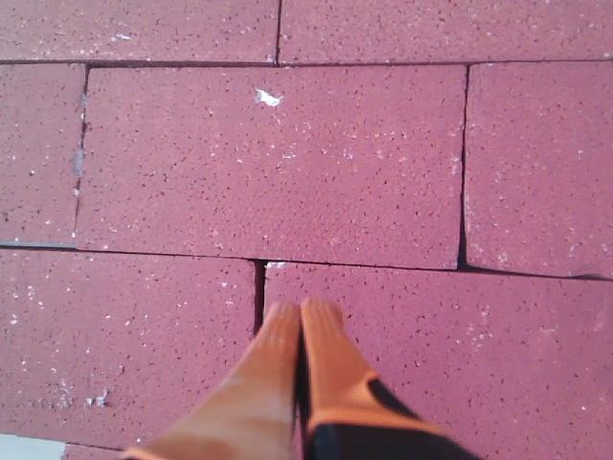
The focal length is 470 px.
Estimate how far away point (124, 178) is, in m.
0.305
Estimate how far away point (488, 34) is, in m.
0.270
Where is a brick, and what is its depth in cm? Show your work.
Location: (539, 194)
Edge pixels: (538, 64), (538, 273)
Apparent size = 273 - 64 = 209 px
Actual size ≈ 11.5 cm
Depth = focal length * actual size / apparent size = 470 * 11.5 / 209 = 25.9 cm
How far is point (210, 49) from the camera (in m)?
0.298
